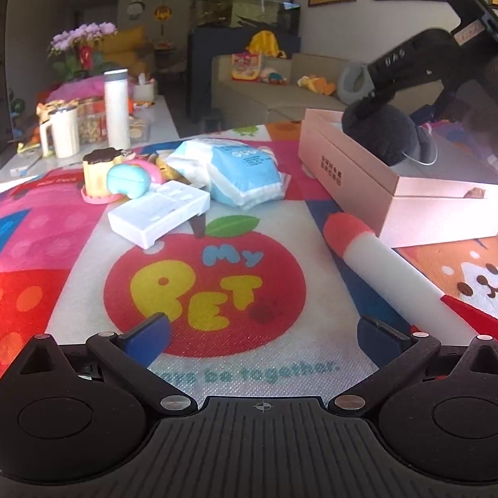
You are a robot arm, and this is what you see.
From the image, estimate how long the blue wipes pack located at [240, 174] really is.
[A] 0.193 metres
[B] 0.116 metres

B

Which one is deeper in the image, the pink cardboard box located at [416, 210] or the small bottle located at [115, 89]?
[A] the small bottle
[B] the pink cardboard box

A

